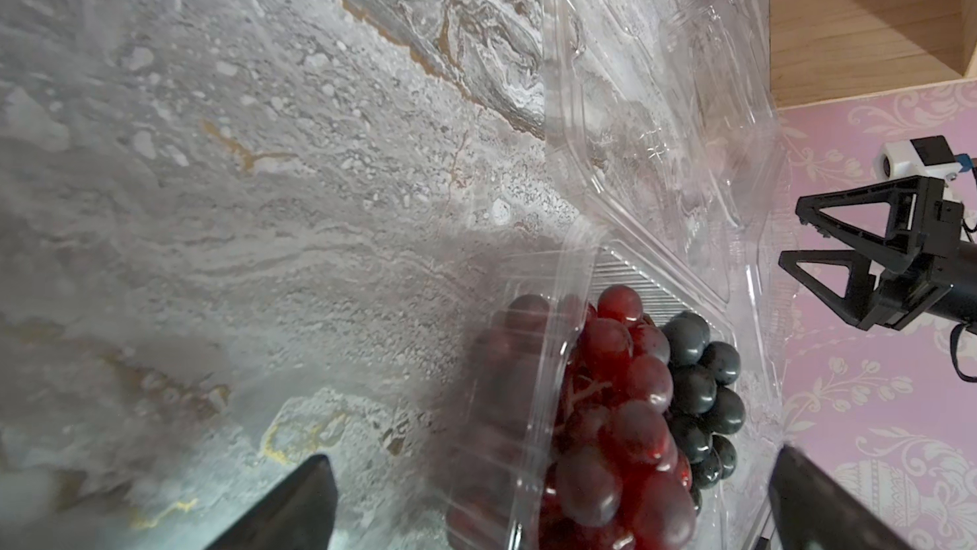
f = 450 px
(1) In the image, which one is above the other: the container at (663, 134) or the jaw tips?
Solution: The container at (663, 134).
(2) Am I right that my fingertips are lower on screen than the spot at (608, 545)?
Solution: No.
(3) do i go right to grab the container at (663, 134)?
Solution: Yes.
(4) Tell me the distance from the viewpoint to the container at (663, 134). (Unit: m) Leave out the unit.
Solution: 0.319
